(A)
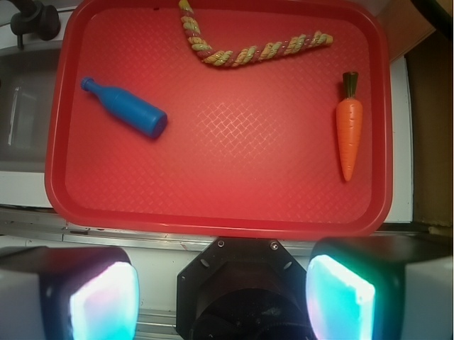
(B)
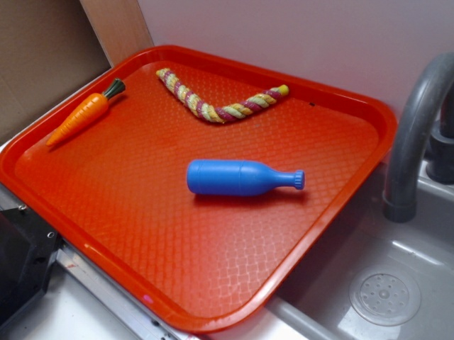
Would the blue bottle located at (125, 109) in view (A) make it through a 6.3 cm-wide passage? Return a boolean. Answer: true
